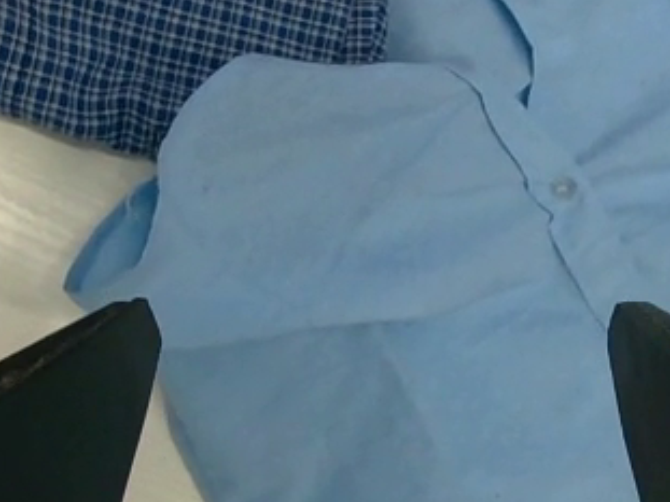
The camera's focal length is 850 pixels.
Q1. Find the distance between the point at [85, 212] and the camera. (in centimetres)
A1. It's roughly 32.0cm from the lens.

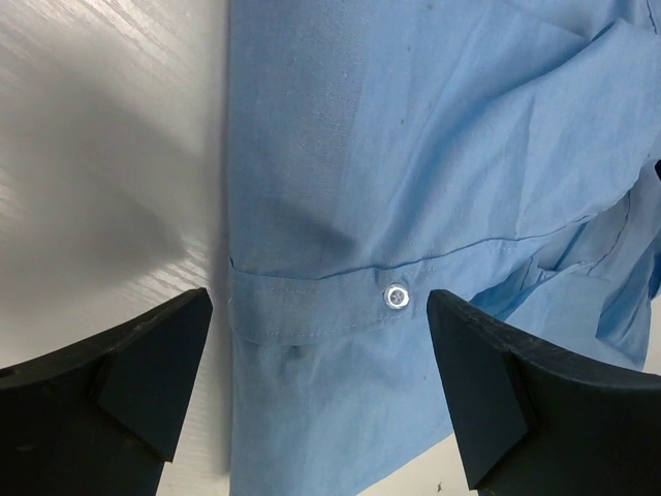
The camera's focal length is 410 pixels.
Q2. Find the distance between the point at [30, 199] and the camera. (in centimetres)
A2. It's roughly 12.9cm from the lens.

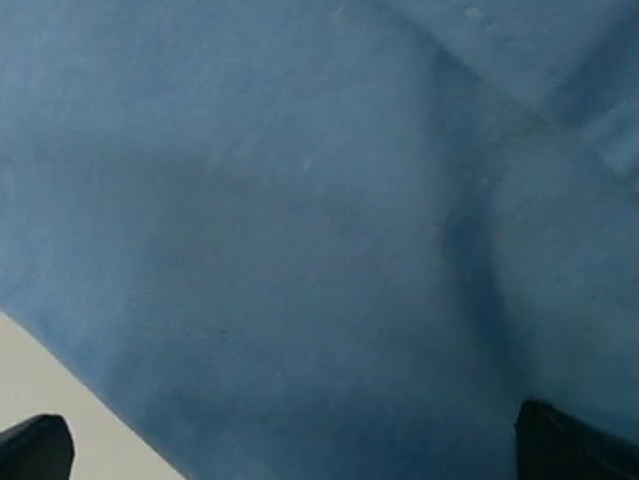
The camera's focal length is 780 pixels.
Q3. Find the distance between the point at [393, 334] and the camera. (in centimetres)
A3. It's roughly 14.2cm from the lens.

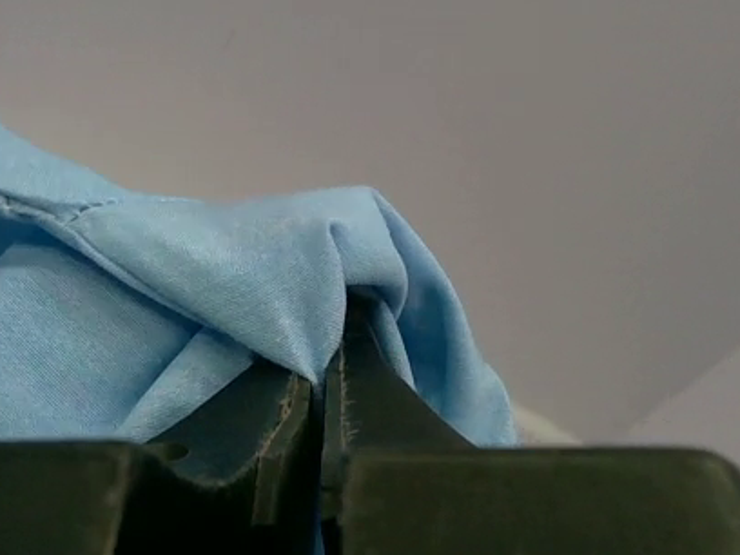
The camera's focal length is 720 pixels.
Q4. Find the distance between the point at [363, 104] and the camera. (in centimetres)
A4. It's roughly 55.3cm from the lens.

